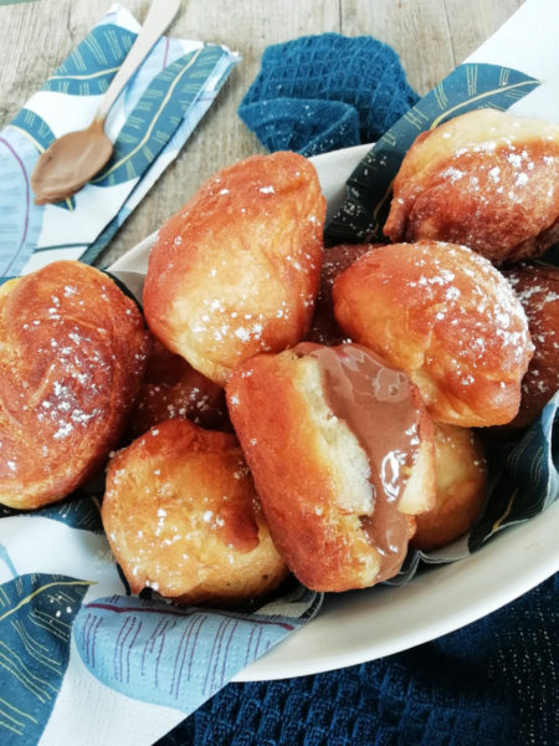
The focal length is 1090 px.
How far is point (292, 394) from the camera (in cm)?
33.6
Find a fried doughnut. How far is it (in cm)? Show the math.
Pixel: (336, 460)
Edge pixels: (298, 346), (373, 582)
Size in the image = sqrt((373 - 298)^2 + (582 - 346)^2) = 248 px
Actual size ≈ 7.6 cm
Distance = focal length * actual size / size in the image = 1090 * 7.6 / 248 = 33.4 cm
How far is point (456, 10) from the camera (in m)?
0.604
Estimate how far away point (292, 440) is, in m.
0.333
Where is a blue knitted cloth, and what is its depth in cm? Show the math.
Pixel: (326, 93)
Edge pixels: (239, 110), (405, 78)
Size in the image = sqrt((405 - 239)^2 + (110 - 78)^2) = 169 px
Actual size ≈ 8.3 cm
Distance = focal length * actual size / size in the image = 1090 * 8.3 / 169 = 53.5 cm
